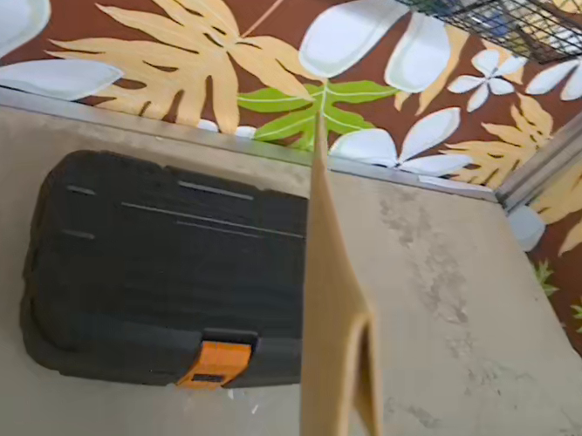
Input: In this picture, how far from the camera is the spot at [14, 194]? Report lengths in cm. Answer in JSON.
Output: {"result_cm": 45.1}
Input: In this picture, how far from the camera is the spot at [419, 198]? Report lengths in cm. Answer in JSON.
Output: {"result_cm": 72.8}
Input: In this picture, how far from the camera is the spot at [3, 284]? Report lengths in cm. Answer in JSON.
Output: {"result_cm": 41.7}
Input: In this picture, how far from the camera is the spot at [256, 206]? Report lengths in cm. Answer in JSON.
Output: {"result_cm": 48.3}
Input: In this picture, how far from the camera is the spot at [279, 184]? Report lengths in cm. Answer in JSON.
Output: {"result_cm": 61.5}
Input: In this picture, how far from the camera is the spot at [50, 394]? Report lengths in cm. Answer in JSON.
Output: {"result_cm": 40.0}
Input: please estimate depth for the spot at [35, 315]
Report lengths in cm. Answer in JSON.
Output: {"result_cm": 37.3}
